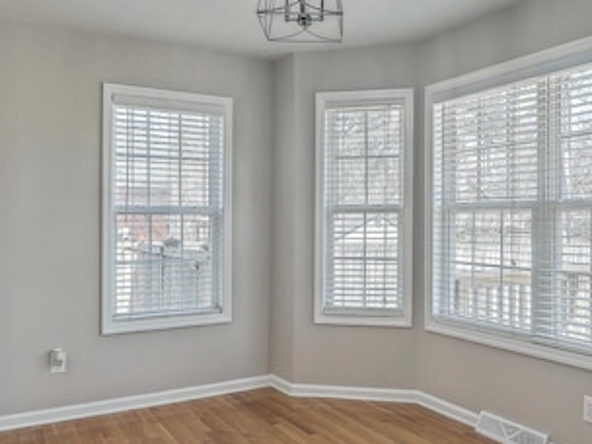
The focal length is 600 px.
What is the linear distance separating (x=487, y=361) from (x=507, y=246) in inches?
29.2

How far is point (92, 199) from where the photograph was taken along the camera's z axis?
165 inches

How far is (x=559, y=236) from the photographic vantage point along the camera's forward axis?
3295mm

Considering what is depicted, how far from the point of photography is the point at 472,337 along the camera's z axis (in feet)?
12.6

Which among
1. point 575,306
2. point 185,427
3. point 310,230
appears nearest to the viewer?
point 575,306

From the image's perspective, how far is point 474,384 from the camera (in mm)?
3846

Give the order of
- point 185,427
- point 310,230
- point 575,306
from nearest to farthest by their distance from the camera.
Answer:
point 575,306
point 185,427
point 310,230

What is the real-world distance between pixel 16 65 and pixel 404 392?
3.45 metres

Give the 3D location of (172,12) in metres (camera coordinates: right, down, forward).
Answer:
(-0.76, -1.30, 3.81)

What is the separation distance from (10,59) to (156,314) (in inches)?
77.1

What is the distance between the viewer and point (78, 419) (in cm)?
409

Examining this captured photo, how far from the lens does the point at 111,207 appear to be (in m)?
4.24

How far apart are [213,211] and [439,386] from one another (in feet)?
6.91

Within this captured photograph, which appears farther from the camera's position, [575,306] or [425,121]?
[425,121]

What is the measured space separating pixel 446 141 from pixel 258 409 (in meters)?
2.30

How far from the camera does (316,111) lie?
4.57m

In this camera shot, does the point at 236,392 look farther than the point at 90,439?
Yes

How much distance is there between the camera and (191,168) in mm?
4587

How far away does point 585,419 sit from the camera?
3.11 m

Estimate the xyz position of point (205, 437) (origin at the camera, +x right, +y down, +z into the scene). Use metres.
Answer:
(-0.56, 1.34, 3.73)

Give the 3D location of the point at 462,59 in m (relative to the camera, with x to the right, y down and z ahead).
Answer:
(1.11, -1.07, 3.97)

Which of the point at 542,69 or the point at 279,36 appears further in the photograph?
the point at 279,36

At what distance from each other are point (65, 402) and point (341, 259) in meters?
2.16
